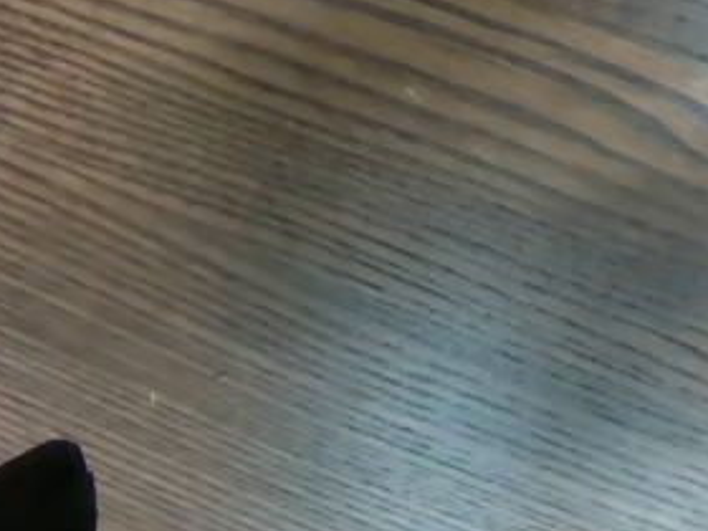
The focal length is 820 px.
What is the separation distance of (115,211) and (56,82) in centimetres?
3.1

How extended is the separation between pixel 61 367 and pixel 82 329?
0.013 metres

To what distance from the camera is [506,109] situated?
16.5cm

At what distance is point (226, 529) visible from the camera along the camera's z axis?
0.228 metres

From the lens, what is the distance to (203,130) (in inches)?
7.44

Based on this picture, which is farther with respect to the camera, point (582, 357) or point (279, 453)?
point (279, 453)

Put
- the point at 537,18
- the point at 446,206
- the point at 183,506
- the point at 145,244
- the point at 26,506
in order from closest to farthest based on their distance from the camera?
the point at 26,506 < the point at 537,18 < the point at 446,206 < the point at 145,244 < the point at 183,506

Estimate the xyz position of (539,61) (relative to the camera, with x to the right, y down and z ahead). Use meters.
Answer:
(0.037, -0.041, 0.159)

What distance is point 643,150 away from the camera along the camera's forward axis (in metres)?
0.158

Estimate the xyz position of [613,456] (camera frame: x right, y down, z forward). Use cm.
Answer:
(5.9, 4.4, 18.5)

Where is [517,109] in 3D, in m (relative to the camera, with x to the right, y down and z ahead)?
(0.033, -0.032, 0.164)

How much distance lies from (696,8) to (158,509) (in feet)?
0.598

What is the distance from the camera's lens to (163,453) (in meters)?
0.226

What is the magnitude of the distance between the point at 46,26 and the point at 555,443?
0.483 ft

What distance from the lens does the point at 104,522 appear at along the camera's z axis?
0.240m

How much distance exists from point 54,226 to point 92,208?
1.2 cm

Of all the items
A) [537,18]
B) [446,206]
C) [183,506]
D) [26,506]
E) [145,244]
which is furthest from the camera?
[183,506]

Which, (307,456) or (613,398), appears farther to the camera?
(307,456)

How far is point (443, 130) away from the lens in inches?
6.72

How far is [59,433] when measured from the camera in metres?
0.234

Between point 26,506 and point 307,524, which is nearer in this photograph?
point 26,506

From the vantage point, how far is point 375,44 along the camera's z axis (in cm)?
16.9

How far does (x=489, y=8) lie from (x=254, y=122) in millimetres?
58
